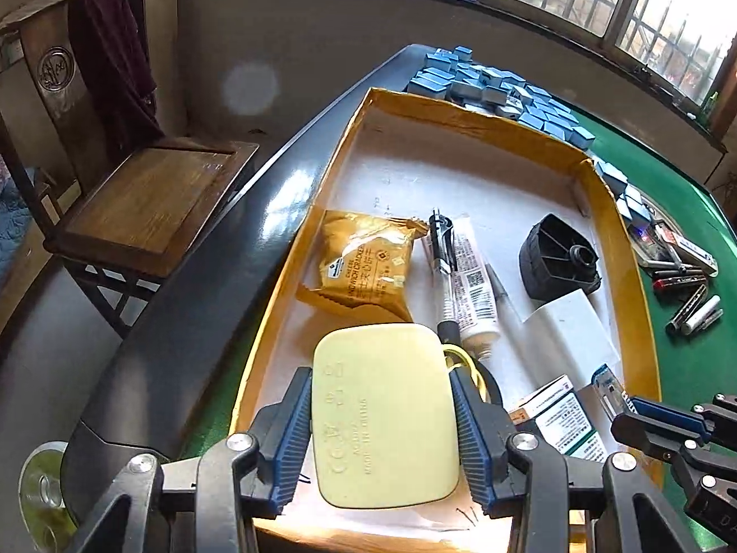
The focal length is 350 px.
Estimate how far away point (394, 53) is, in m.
1.176
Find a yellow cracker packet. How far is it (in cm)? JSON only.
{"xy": [362, 266], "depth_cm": 17.9}
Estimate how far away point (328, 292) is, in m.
0.174
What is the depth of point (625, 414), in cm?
13.7
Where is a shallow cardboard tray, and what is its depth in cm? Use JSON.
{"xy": [596, 185], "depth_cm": 26.0}
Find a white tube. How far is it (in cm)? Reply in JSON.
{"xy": [471, 283], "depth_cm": 19.9}
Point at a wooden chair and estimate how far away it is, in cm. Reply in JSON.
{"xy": [141, 199], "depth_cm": 59.4}
